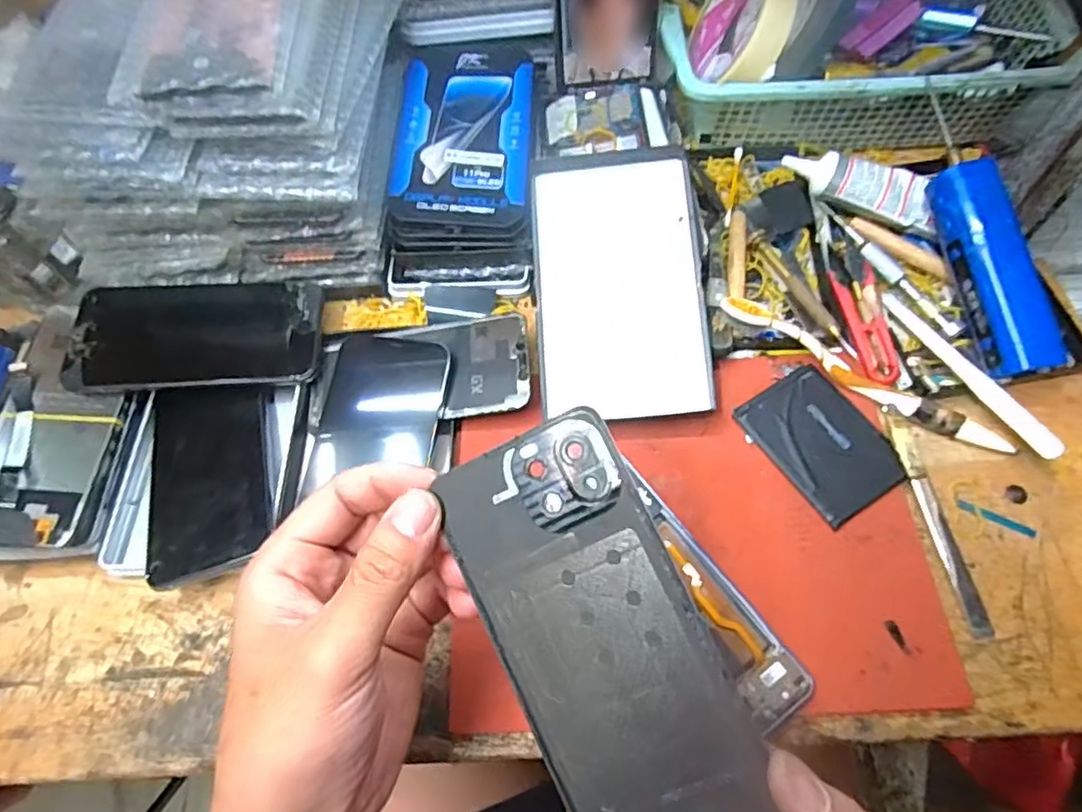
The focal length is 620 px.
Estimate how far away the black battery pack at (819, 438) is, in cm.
36.2
